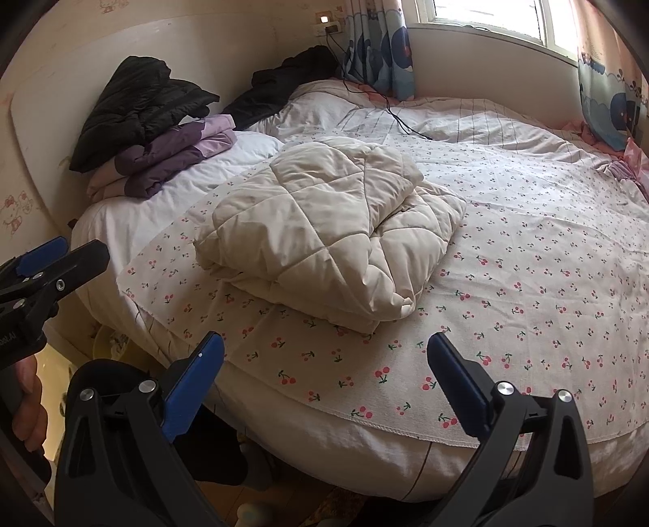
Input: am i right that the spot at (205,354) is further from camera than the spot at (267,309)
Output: no
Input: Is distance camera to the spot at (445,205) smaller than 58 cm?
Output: yes
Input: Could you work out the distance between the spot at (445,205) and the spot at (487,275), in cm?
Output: 11.4 cm
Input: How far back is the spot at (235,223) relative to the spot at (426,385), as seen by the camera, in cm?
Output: 5.2 cm
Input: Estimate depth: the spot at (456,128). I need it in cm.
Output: 63.6 cm
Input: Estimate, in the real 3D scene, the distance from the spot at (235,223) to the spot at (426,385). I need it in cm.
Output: 25.3 cm
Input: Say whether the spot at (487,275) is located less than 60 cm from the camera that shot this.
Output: yes
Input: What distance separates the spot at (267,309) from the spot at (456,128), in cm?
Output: 77.8 cm
